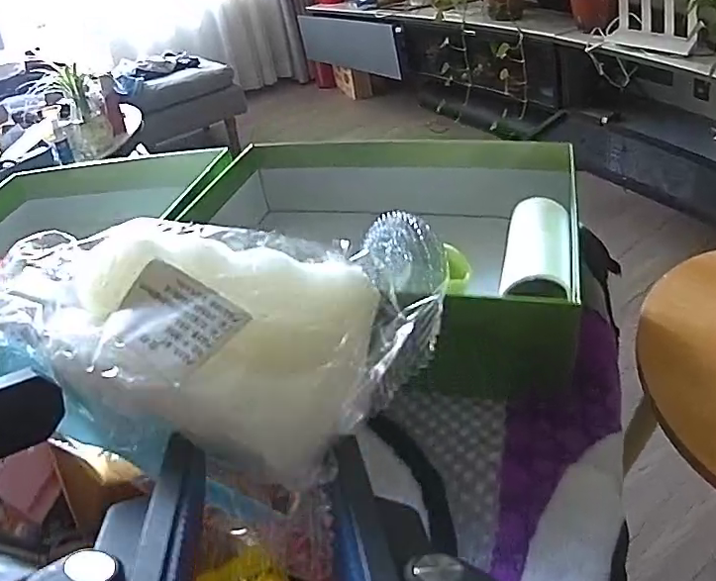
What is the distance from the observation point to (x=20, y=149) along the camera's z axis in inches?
41.87

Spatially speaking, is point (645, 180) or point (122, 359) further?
point (645, 180)

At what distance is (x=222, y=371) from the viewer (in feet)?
0.34

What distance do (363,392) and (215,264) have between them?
3.8cm

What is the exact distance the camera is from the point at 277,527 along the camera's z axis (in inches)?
4.51

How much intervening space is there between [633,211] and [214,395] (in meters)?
1.55

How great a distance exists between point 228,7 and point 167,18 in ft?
0.94

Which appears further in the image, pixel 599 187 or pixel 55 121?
pixel 599 187

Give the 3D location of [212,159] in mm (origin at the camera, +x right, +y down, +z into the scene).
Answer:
(-127, -117, 519)

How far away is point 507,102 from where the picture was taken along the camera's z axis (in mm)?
1791

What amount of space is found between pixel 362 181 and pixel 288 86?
98.22 inches

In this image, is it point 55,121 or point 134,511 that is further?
point 55,121

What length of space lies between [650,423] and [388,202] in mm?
340

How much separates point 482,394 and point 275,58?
2.73 m

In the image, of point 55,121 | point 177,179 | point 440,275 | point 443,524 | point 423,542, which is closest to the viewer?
point 423,542

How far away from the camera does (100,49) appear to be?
2380mm

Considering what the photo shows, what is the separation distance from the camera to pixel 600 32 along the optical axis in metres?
1.40

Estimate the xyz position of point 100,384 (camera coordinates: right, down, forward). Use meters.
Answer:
(-0.050, 0.018, 0.110)

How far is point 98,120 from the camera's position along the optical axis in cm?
115.1

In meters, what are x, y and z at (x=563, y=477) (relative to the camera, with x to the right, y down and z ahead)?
(0.103, 0.089, 0.275)

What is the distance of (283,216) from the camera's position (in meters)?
0.54

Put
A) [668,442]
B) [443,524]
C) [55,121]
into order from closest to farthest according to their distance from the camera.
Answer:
[443,524] → [668,442] → [55,121]

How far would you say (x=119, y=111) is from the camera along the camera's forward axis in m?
1.22
